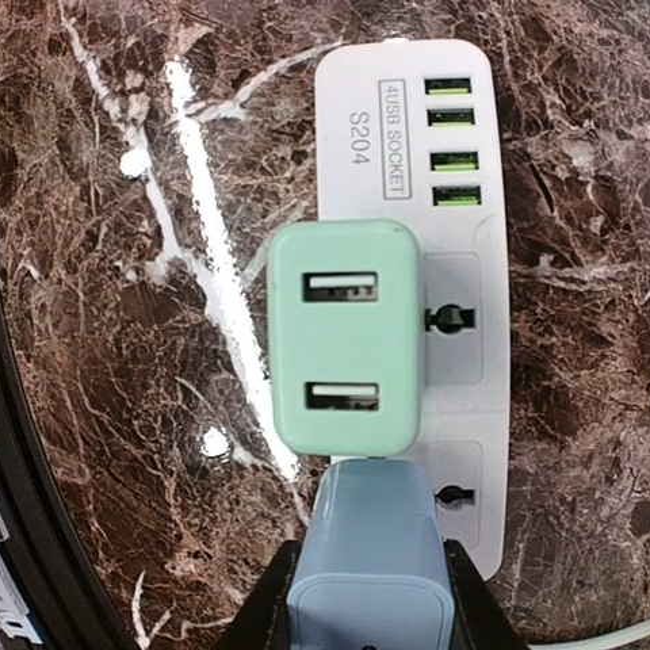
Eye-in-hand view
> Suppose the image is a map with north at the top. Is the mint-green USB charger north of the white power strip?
No.
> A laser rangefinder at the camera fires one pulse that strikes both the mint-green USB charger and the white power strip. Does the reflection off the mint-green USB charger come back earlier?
Yes.
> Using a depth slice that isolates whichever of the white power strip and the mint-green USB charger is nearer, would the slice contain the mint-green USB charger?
Yes.
